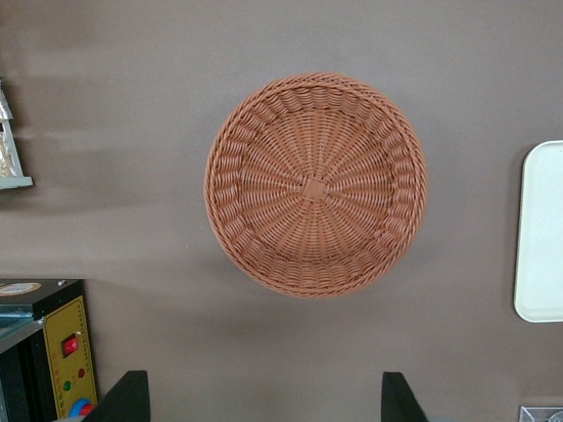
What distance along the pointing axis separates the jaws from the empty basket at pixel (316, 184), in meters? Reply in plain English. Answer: The remaining forward travel before the fingers are even with the empty basket at pixel (316, 184) is 0.42 meters.
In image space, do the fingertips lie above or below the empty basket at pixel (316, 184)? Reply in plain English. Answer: The fingertips appear below the empty basket at pixel (316, 184) in the picture.
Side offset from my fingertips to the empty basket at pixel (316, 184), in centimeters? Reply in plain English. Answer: The sideways correction needed to align the end effector with the empty basket at pixel (316, 184) is 4 centimeters right.
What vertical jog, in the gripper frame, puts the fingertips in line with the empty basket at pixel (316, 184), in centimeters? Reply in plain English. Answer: In the gripper's own frame, the vertical correction needed to align with the empty basket at pixel (316, 184) is 8 centimeters up.
